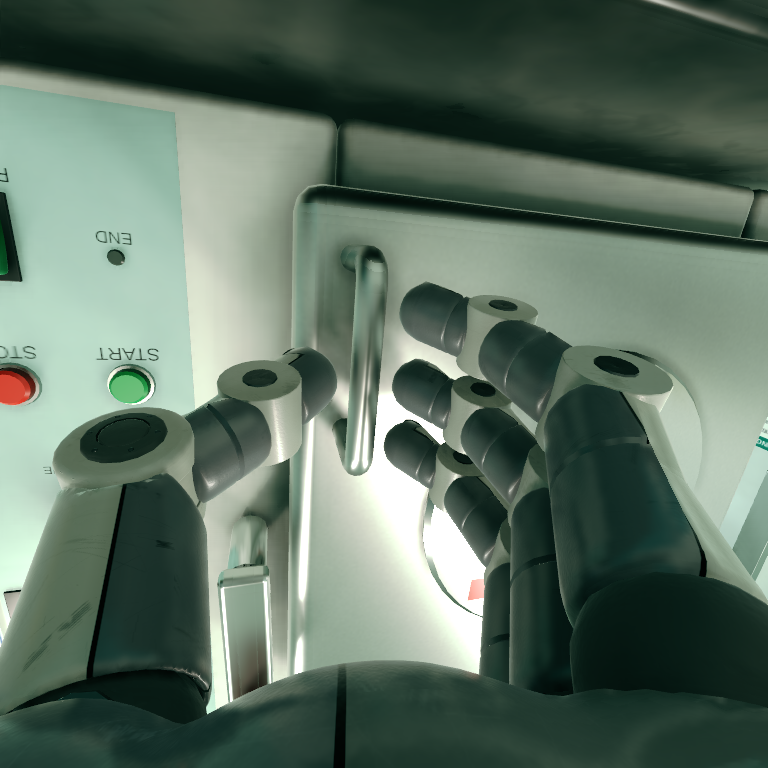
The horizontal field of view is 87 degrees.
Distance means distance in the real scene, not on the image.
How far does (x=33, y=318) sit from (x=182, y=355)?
2.63 inches

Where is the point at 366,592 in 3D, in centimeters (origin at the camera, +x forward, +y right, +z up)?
(25.1, -1.1, -13.0)

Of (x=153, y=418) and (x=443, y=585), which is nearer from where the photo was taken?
(x=153, y=418)

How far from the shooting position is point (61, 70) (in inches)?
6.71

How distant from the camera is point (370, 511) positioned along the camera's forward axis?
231mm

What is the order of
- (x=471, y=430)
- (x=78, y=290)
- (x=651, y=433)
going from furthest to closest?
1. (x=78, y=290)
2. (x=471, y=430)
3. (x=651, y=433)

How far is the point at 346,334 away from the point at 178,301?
0.299 ft

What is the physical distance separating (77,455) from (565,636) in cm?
10.5

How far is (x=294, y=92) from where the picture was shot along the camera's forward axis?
0.663ft

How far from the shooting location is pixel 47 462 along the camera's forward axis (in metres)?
0.218

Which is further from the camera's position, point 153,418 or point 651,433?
point 153,418

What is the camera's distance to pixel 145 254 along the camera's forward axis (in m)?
0.197

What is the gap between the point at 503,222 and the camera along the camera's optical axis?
0.640 ft

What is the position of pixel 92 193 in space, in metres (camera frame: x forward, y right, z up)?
(0.184, -0.133, 0.087)

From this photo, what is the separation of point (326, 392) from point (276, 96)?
17.0 cm

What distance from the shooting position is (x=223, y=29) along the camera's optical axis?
146 mm

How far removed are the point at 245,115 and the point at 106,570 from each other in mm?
200

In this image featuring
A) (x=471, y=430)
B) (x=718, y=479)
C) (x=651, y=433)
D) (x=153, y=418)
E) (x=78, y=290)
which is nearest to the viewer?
(x=651, y=433)

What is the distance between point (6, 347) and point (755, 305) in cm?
42.0

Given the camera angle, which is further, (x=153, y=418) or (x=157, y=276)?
(x=157, y=276)

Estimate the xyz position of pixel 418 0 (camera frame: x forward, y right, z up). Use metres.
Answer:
(0.119, 0.010, 0.113)

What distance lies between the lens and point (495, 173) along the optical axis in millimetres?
227

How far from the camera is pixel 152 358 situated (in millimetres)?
214
